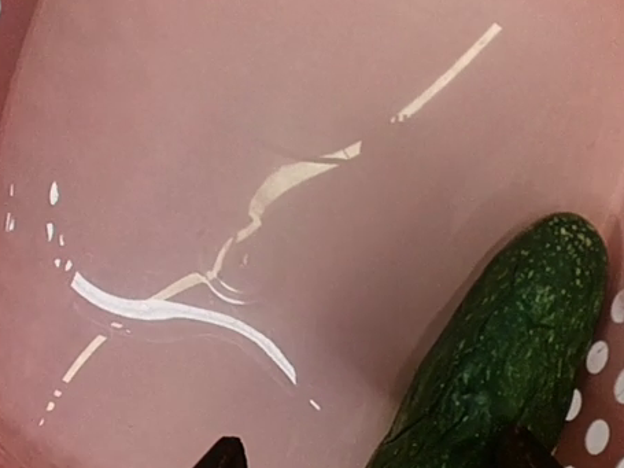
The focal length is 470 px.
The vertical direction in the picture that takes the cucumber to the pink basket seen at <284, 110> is up.
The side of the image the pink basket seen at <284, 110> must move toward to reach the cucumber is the right.
